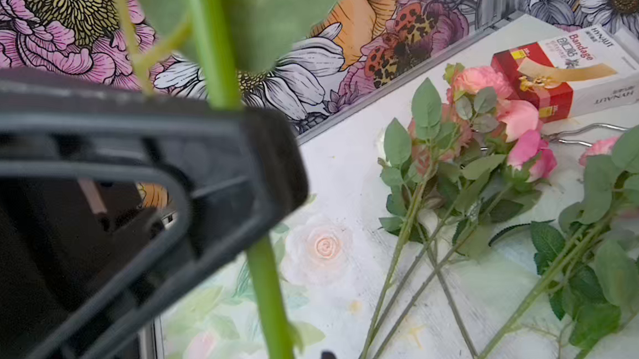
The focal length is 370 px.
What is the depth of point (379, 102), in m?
0.596
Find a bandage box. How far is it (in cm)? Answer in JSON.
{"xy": [585, 71], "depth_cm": 44.7}
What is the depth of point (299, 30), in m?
0.053
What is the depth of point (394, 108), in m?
0.577
